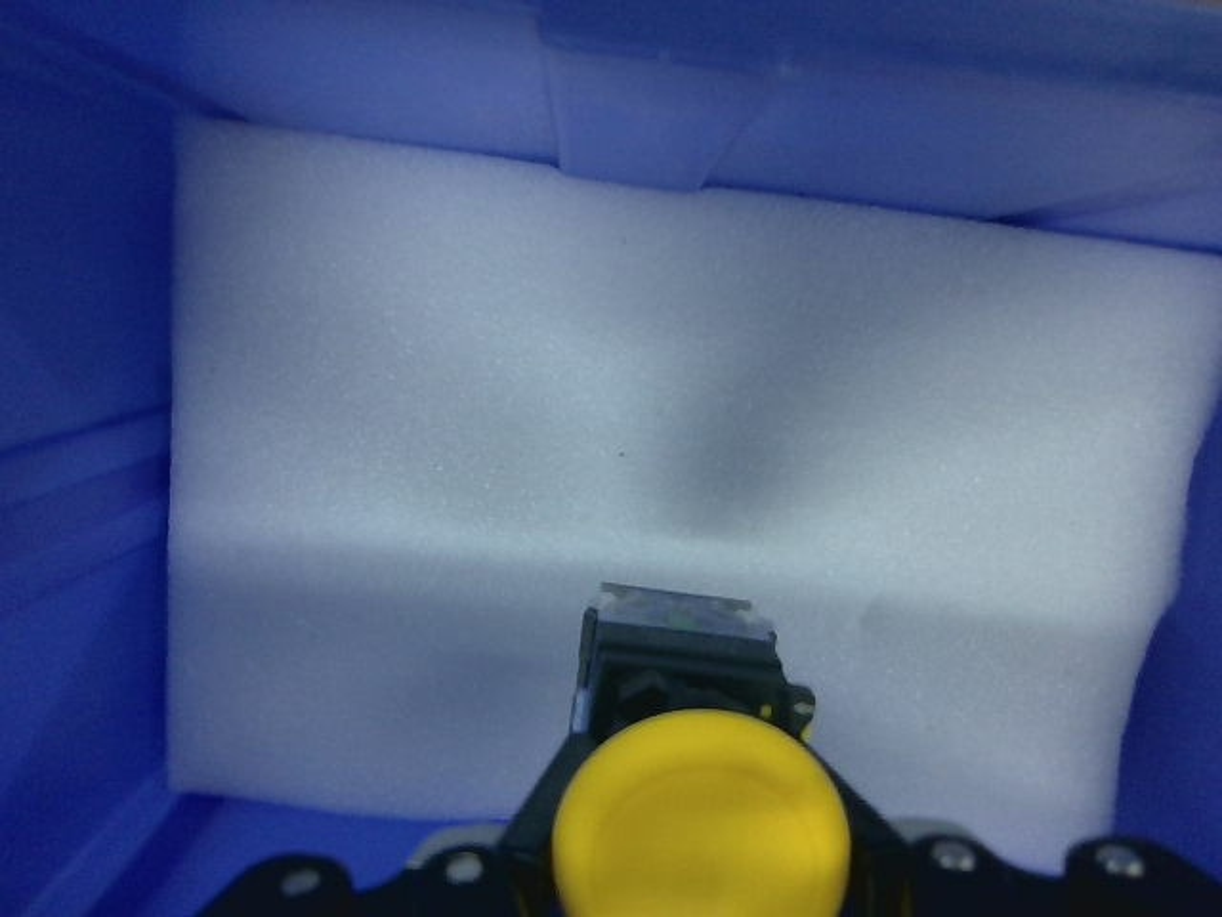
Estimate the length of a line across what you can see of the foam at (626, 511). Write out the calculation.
True span ~ 26.1 cm
Edges: (174, 452), (1173, 584)
Apparent span = sqrt((1173 - 174)**2 + (584 - 452)**2) = 1008 px
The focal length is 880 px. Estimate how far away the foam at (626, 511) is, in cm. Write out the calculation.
Distance = focal length * true span / apparent span = 880 * 26.1 / 1008 = 22.8 cm
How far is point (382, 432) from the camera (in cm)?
22.5
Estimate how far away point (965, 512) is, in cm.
23.1
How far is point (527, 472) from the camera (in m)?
0.227
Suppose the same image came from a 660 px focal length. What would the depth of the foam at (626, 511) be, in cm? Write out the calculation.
Distance = focal length * true span / apparent span = 660 * 26.1 / 1008 = 17.1 cm
